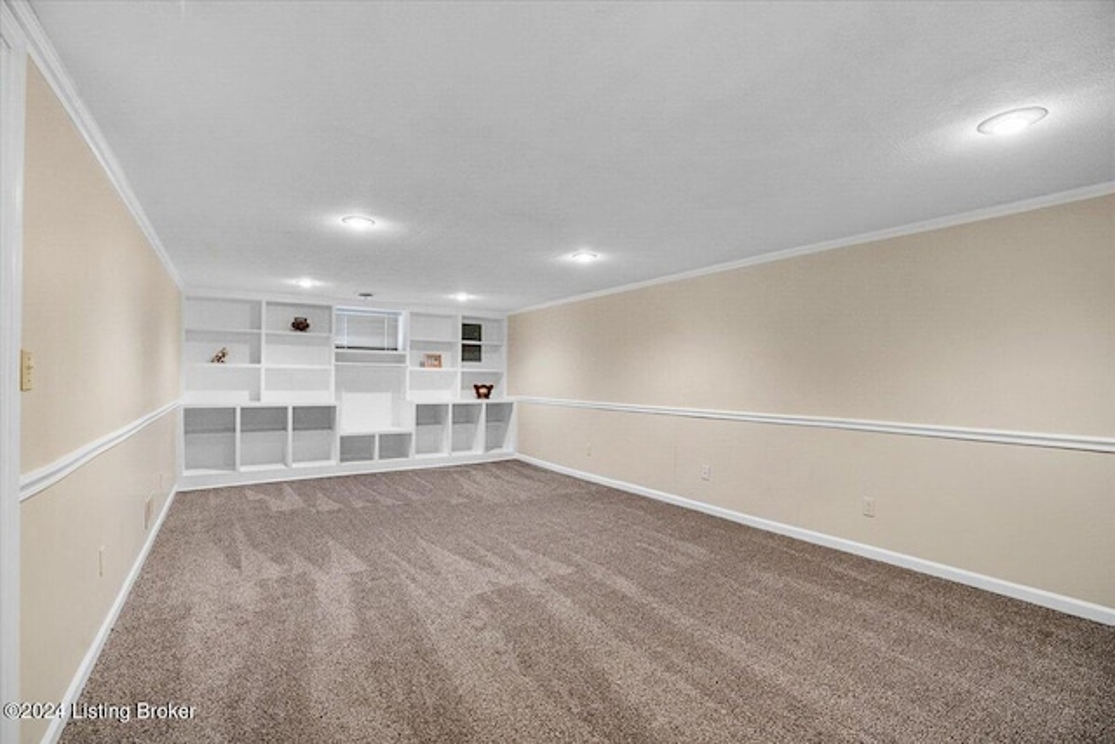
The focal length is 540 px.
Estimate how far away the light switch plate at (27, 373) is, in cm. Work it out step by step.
Endpoints: (26, 350), (25, 392)
Physical size ≈ 11.7 cm
Apparent size = √((26 - 25)² + (392 - 350)²) = 42 px
Depth = focal length × physical size / apparent size = 540 × 11.7 / 42 = 150.4 cm
